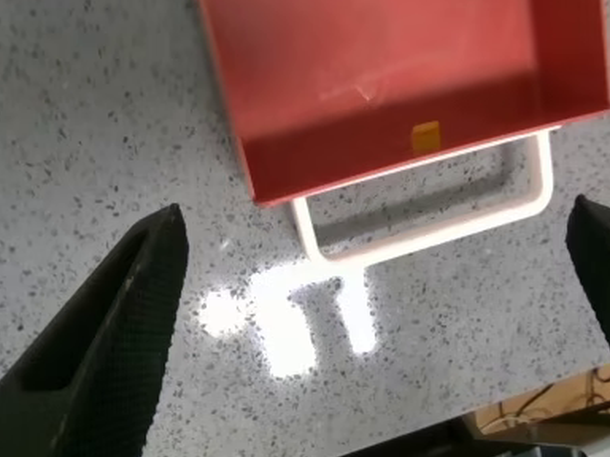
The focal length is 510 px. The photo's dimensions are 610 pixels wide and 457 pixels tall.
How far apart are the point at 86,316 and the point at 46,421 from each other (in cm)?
2.2

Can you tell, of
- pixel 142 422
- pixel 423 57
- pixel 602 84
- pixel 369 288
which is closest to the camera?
pixel 142 422

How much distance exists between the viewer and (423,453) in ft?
1.441

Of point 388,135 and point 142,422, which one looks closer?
point 142,422

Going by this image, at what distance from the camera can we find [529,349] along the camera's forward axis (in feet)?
1.142

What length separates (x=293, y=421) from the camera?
0.323 m

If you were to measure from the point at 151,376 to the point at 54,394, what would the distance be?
2.6cm

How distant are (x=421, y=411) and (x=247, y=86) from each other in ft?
0.776

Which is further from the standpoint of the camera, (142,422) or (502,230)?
(502,230)

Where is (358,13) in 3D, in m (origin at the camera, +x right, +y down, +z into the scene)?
(0.030, -0.119, 0.286)

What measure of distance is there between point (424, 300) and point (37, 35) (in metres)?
0.260

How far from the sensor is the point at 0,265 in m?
0.275

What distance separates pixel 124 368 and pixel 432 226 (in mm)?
227

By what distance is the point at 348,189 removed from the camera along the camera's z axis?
30.3 centimetres

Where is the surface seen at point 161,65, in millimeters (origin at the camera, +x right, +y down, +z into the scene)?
(-74, -84, 273)

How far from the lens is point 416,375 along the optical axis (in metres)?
0.334

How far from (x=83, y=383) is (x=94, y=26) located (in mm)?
237

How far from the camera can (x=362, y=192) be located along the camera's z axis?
306 mm

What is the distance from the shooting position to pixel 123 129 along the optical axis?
0.903 feet

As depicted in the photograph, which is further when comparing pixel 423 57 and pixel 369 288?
pixel 369 288

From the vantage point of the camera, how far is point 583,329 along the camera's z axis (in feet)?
1.161

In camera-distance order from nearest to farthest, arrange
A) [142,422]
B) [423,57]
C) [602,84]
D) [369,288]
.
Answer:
[142,422], [602,84], [423,57], [369,288]

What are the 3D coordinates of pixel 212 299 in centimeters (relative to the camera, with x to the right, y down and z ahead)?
(-5.3, 4.1, 30.0)
